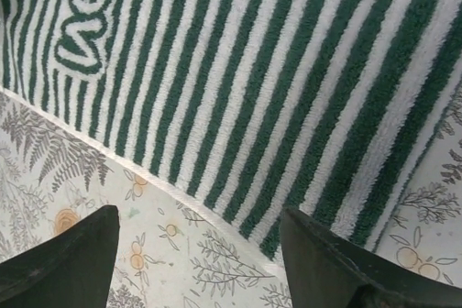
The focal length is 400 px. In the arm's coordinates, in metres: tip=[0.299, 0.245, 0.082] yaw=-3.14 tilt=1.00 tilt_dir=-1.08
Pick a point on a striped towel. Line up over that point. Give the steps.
Striped towel: pixel (252, 64)
Where the gripper would land: (285, 193)
Gap right in the picture: about -0.017 m
Gap up in the picture: about 0.069 m
Picture right, in the arm's axes = (cos(yaw), sin(yaw)) = (cos(-3.14), sin(-3.14)) = (-1.000, -0.002)
Picture up, in the arm's axes = (-sin(yaw), cos(yaw)) = (0.002, -1.000)
Move = gap right * picture right + gap up * picture up = -0.017 * (-1.000, -0.002) + 0.069 * (0.002, -1.000) = (0.017, -0.069) m
Goal = tip + move = (0.299, 0.245) + (0.017, -0.069) = (0.316, 0.176) m
Length of the move = sqrt(0.017^2 + (-0.069)^2) = 0.071 m
Lined up before the move (within 0.02 m)? 0.071 >= 0.02, so no
